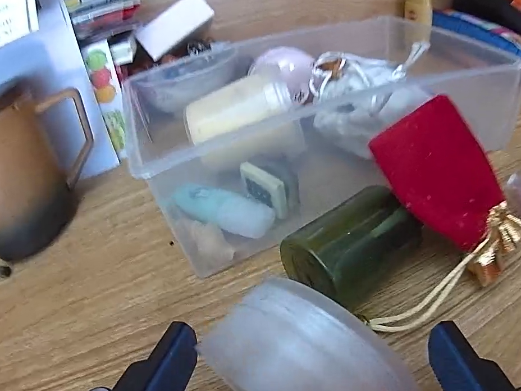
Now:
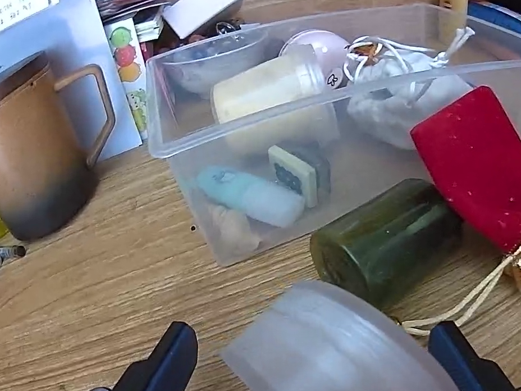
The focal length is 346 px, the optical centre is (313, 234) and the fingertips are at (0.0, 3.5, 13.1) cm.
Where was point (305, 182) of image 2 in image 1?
[274, 195]
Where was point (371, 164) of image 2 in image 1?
[338, 174]
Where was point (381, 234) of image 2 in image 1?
[346, 238]
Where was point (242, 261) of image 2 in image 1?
[219, 272]
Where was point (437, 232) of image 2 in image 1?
[399, 235]
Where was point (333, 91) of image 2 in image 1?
[300, 107]
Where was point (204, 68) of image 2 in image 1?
[177, 88]
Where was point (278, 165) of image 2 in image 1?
[249, 180]
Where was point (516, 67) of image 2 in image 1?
[475, 74]
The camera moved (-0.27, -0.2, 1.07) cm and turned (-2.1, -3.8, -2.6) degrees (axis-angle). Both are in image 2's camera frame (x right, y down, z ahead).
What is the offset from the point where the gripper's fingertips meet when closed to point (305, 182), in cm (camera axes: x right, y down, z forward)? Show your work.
Match in image 1: (274, 195)
Lens distortion: small
Without the rotation = (274, 195) rotated by (2.1, 3.8, 2.6) degrees = (299, 181)
Parallax in x = 299 - 305 = -6 px, too small to triangulate
Depth ~ 15.1 cm
Right of the camera = (x - centre x) * depth / focal length = (305 - 313) * 15.1 / 346 = -0.3 cm
Down from the camera = (y - centre y) * depth / focal length = (182 - 234) * 15.1 / 346 = -2.3 cm
Offset = (right, down, depth) - fingertips = (-0.3, -2.3, 15.1) - (0.0, 3.5, 13.1) = (-0.3, -5.8, 2.0) cm
Between the fingers? no
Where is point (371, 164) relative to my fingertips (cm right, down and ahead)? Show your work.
Match in image 1: (338, 174)
Lens distortion: small
Without the rotation = (338, 174) rotated by (2.1, 3.8, 2.6) degrees = (365, 162)
Parallax in x = 365 - 371 = -6 px, too small to triangulate
Depth ~ 16.1 cm
Right of the camera = (x - centre x) * depth / focal length = (371 - 313) * 16.1 / 346 = 2.7 cm
Down from the camera = (y - centre y) * depth / focal length = (164 - 234) * 16.1 / 346 = -3.3 cm
Offset = (right, down, depth) - fingertips = (2.7, -3.3, 16.1) - (0.0, 3.5, 13.1) = (2.7, -6.8, 3.0) cm
Between the fingers? no
